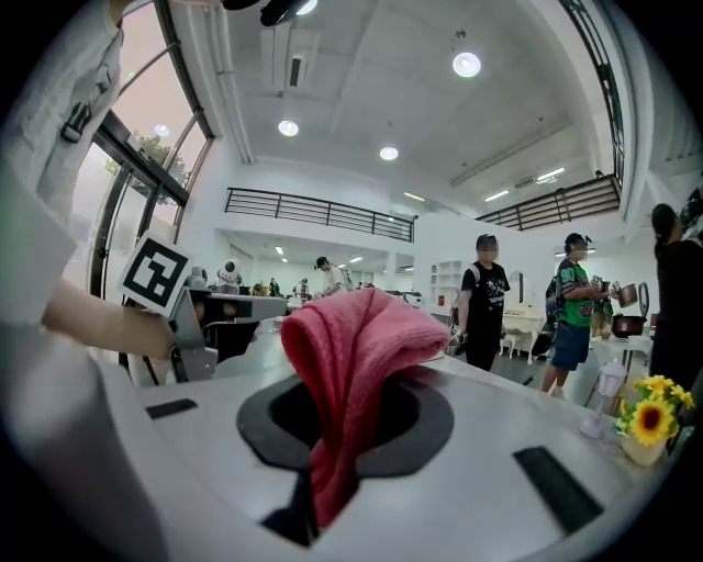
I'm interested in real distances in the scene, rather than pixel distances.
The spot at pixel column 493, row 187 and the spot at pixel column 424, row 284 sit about 477 cm from each other.
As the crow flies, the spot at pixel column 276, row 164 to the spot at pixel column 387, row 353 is 615 cm.
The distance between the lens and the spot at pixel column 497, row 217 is 396 cm.
